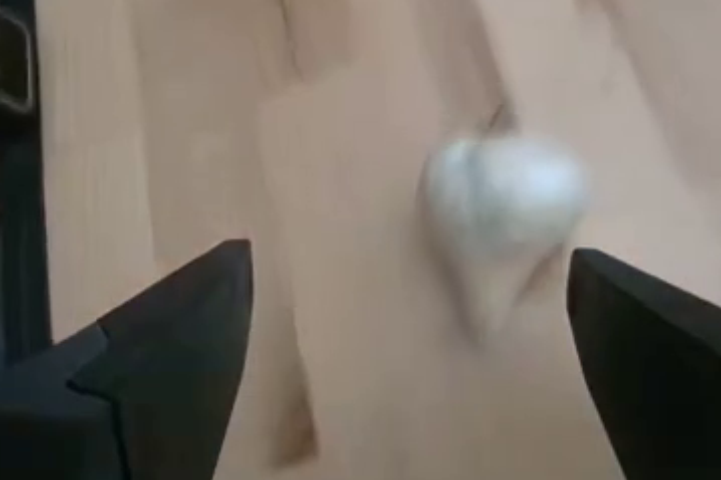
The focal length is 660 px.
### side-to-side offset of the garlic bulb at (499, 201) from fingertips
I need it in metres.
Lining my fingers up with the garlic bulb at (499, 201) takes a sideways move of 0.027 m to the right.

